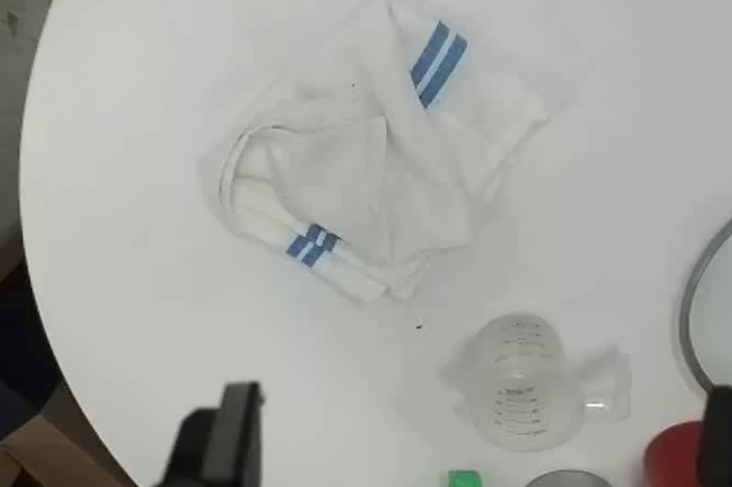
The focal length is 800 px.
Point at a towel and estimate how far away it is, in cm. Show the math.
Location: (351, 179)
Endpoints: (285, 254), (479, 47)
Size in pixels = sqrt((479 - 285)^2 + (254 - 47)^2) = 284 px
Physical size ≈ 21.2 cm
Distance = focal length * physical size / size in pixels = 800 * 21.2 / 284 = 59.7 cm
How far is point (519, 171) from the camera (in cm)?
58.1
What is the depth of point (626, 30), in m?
0.520
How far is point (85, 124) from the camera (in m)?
0.613
